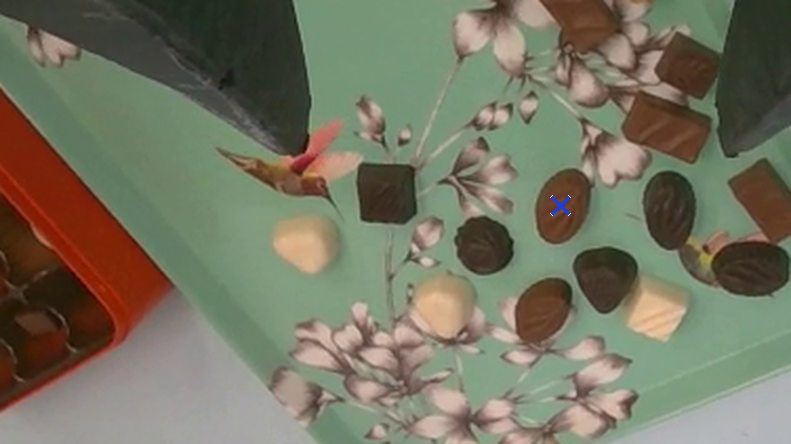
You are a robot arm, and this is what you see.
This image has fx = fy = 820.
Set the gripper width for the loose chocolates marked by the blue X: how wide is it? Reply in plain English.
The loose chocolates marked by the blue X measures 25 millimetres across.
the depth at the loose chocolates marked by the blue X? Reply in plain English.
The depth at the loose chocolates marked by the blue X is 383 millimetres.
